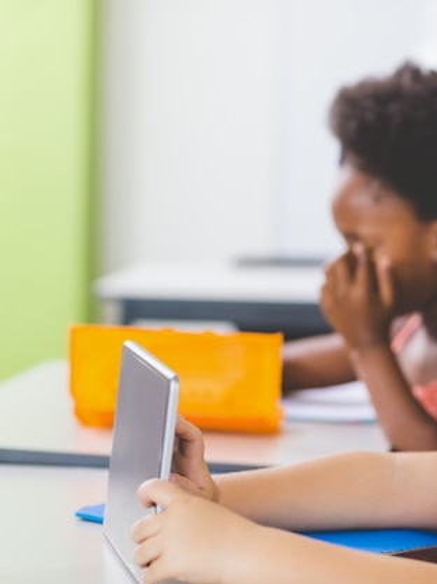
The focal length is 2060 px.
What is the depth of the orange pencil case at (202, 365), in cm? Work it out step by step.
Endpoints: (69, 374), (281, 382)
True span ≈ 19.7 cm
Span in pixels = √((281 - 69)² + (382 - 374)²) = 212 px
Depth = focal length · true span / span in pixels = 2060 · 19.7 / 212 = 191.4 cm
